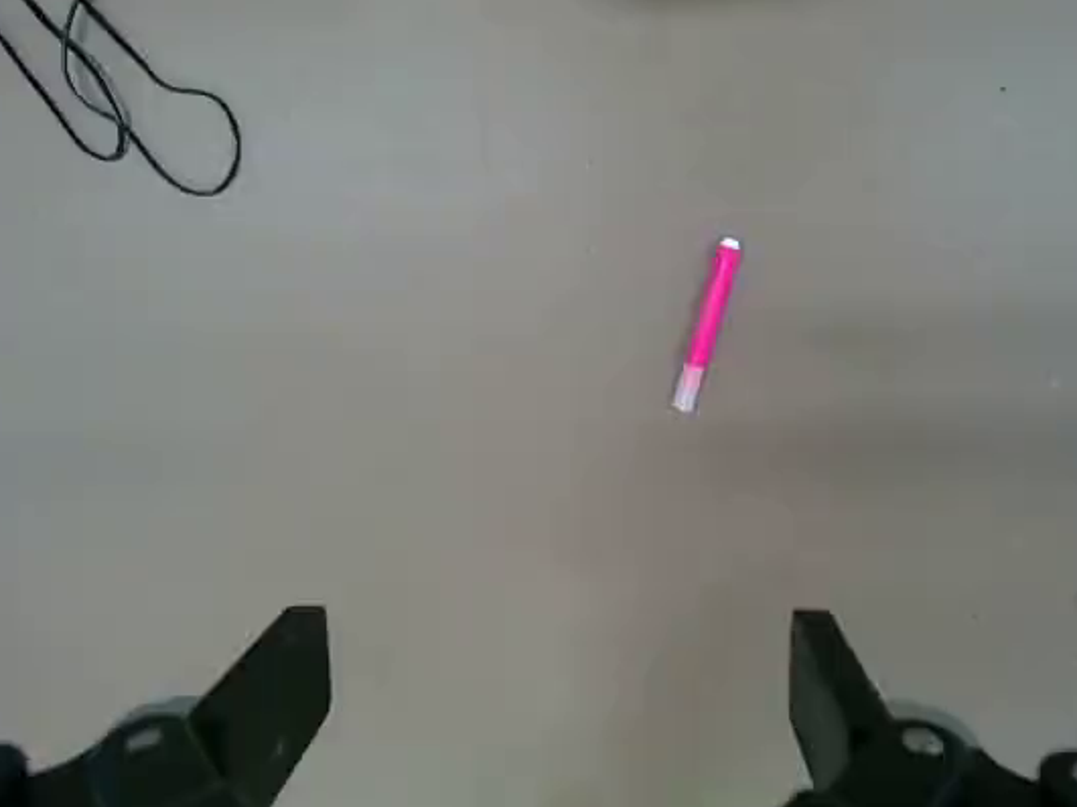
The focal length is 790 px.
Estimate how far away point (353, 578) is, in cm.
64.1
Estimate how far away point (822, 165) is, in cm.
57.3
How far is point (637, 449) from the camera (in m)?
0.61
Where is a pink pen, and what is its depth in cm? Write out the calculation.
Location: (704, 325)
Endpoints: (682, 409), (733, 238)
Apparent span = sqrt((733 - 682)**2 + (409 - 238)**2) = 178 px
True span ~ 13.3 cm
Distance from the camera = focal length * true span / apparent span = 790 * 13.3 / 178 = 59.0 cm
